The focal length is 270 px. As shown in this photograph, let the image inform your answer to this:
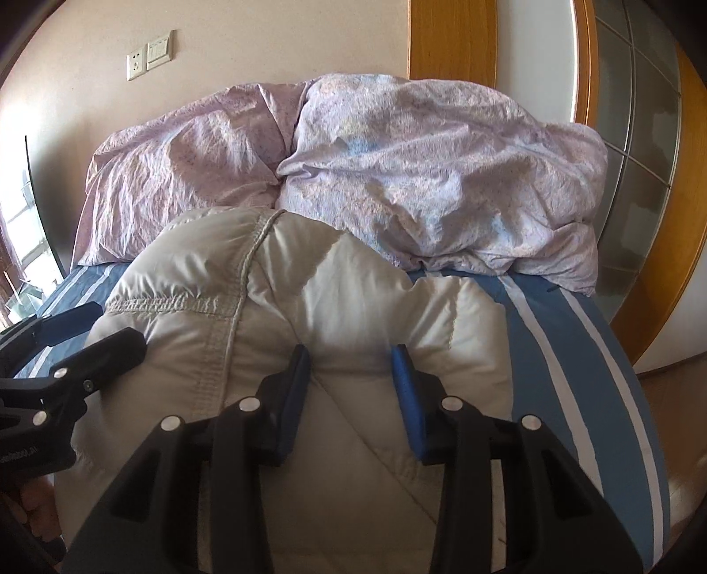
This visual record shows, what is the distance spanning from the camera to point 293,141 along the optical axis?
15.48 inches

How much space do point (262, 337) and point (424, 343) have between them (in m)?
0.074

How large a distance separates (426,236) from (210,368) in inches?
13.27

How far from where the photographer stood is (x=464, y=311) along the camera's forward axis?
12.3 centimetres

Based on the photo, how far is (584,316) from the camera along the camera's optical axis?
0.329m

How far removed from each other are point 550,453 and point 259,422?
3.30 inches

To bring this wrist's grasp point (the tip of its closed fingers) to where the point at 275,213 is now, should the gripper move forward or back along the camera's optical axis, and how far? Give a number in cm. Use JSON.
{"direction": "forward", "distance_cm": 2.2}

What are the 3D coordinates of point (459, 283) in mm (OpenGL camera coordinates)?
(56, 3, -134)

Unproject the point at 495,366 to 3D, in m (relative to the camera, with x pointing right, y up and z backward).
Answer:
(0.062, -0.034, -0.102)

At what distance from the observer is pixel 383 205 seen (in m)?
0.352

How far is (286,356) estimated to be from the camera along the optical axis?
11.9 cm

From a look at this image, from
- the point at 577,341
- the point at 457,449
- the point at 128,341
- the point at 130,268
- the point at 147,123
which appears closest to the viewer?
the point at 457,449

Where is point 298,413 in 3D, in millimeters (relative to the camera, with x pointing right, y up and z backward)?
(-19, -44, -86)

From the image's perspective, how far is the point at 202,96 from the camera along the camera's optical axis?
0.402 meters

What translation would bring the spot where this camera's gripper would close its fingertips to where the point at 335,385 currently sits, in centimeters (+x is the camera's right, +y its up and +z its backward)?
(-0.9, -0.7, 1.4)

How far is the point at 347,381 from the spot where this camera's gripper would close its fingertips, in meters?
0.014

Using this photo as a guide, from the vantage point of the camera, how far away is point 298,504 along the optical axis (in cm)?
6.8

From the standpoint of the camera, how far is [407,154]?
328 millimetres

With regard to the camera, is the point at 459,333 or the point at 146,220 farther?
the point at 146,220

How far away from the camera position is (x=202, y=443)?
0.197 ft

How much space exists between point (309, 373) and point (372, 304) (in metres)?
0.042

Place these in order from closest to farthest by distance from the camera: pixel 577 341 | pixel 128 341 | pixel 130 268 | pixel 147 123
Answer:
pixel 128 341 < pixel 130 268 < pixel 577 341 < pixel 147 123

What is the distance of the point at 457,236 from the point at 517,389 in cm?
23.0

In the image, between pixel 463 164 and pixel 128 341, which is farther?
pixel 463 164

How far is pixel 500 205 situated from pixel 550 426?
0.300m

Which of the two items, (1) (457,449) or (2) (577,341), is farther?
(2) (577,341)

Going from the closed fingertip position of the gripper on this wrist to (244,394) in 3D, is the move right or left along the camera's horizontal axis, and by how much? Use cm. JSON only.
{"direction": "left", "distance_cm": 4.6}
